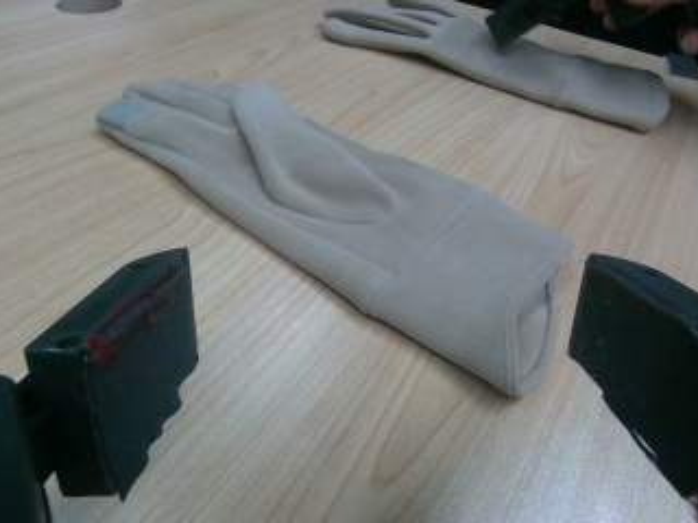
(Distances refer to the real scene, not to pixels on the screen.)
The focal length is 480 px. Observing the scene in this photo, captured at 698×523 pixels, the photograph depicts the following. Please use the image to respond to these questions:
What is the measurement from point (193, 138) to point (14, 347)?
126mm

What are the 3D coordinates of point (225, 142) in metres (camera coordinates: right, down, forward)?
(-0.061, -0.059, 0.234)

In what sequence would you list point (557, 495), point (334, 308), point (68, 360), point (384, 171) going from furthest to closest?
point (384, 171) > point (334, 308) > point (557, 495) > point (68, 360)

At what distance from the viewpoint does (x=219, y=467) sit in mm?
130

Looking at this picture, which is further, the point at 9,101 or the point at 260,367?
the point at 9,101

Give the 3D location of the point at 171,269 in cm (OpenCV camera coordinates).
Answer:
(-3.3, 0.1, 8.8)

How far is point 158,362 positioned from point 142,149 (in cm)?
17.9

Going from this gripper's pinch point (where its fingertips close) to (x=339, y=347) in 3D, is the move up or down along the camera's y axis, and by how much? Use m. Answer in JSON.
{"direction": "down", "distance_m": 0.022}

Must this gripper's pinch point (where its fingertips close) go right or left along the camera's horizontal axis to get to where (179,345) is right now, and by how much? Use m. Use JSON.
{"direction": "left", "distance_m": 0.040}

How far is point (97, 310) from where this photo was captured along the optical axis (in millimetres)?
73

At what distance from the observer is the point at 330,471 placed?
0.435 feet

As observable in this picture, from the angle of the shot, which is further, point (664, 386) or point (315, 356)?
point (315, 356)

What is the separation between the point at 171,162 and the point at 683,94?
35.2 cm

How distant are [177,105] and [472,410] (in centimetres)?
20.8

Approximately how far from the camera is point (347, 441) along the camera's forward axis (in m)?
0.139

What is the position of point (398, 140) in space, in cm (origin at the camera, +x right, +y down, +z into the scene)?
(2.7, -6.7, 26.4)

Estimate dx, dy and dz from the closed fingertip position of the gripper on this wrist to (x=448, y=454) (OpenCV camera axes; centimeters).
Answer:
(2.2, 4.9, 2.5)

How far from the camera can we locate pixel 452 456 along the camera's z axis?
0.139 meters

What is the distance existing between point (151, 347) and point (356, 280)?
0.351 ft

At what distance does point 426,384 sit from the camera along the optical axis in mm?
155

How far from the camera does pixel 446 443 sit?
0.464 ft

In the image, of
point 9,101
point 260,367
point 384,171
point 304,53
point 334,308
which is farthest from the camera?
point 304,53

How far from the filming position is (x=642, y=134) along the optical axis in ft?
0.962

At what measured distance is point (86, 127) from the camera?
24.8cm

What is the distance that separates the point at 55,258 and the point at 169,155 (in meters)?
0.073

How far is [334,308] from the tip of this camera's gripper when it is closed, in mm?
64

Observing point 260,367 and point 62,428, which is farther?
point 260,367
